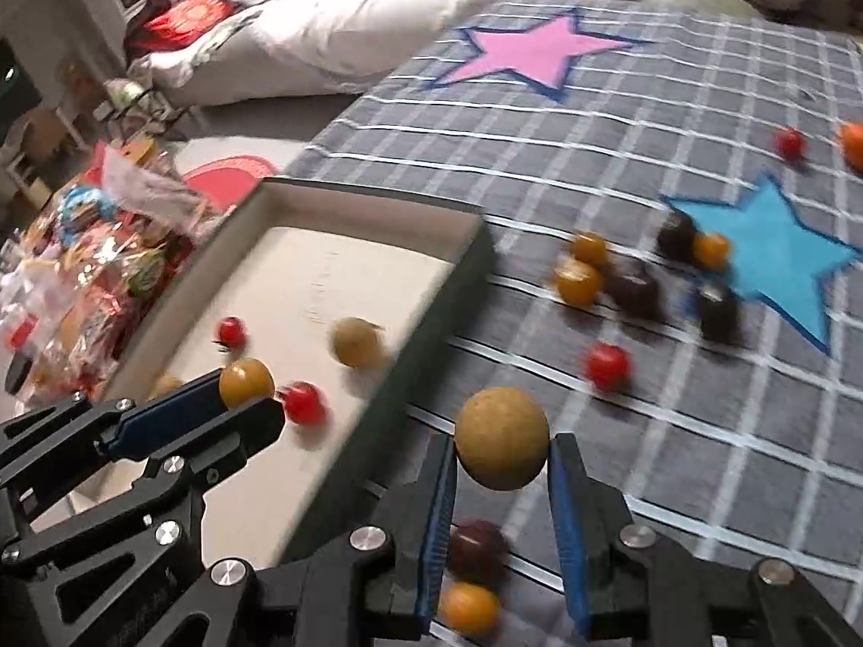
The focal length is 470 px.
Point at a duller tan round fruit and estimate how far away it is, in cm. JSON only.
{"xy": [500, 436], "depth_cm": 11.2}
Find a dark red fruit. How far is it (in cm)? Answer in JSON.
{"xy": [609, 367], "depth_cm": 19.7}
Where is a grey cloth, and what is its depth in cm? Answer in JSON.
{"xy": [803, 453], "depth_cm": 17.0}
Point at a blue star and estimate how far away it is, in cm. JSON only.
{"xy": [782, 265], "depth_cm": 22.2}
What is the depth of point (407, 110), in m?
0.386
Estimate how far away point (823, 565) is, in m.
0.141
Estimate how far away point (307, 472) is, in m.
0.213
